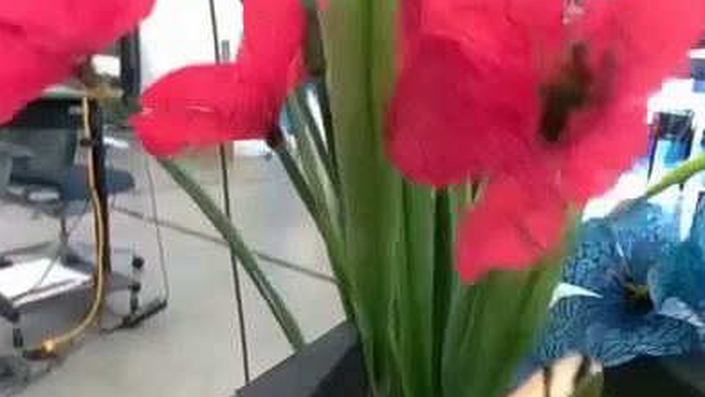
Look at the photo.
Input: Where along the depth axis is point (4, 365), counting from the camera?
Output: approx. 2401 millimetres
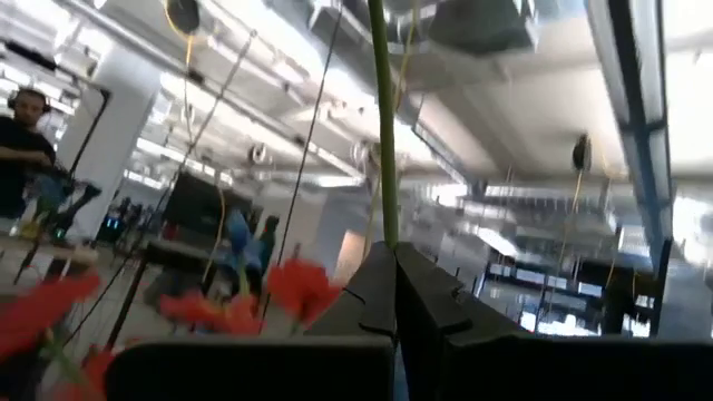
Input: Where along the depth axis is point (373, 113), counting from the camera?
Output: approx. 3842 millimetres
